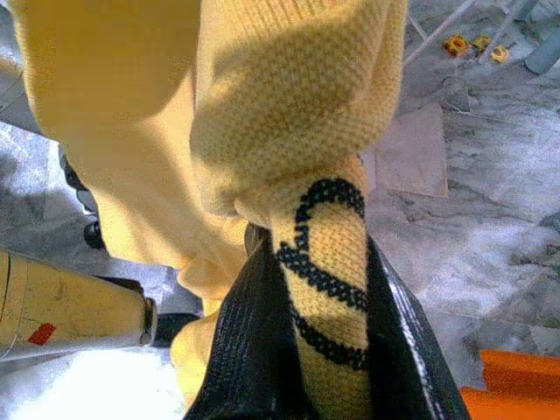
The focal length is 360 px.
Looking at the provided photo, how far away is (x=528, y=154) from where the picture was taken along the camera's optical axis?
1.021 metres

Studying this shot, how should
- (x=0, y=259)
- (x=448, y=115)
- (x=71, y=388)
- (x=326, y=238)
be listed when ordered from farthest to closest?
1. (x=448, y=115)
2. (x=71, y=388)
3. (x=0, y=259)
4. (x=326, y=238)

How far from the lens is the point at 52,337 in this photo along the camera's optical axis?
27.2cm

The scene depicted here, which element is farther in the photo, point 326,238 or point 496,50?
point 496,50

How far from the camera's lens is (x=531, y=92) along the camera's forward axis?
3.684 feet

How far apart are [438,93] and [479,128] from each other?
158mm

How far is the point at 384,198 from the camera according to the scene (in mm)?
916

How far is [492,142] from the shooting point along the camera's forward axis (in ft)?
3.359

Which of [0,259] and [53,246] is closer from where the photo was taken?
[0,259]

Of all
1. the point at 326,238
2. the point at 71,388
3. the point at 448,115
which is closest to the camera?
the point at 326,238

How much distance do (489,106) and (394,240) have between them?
1.861 ft

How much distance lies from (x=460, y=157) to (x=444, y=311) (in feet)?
1.431

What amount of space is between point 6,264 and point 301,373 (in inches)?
10.68

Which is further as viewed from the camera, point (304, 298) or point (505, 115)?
point (505, 115)

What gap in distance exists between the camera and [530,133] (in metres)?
1.053

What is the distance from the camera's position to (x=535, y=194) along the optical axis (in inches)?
38.16

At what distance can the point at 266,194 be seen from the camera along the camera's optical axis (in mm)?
61

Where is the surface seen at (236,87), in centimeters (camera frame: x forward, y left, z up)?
(5.8, 0.7, 2.0)

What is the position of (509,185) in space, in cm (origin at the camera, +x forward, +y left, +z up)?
(97.0, -63.0, 5.7)

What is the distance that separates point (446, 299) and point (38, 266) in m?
0.820

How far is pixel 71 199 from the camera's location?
87.2 cm

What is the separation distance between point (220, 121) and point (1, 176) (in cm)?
108.9

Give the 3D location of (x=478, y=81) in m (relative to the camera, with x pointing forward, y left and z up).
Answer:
(1.114, -0.625, 0.395)
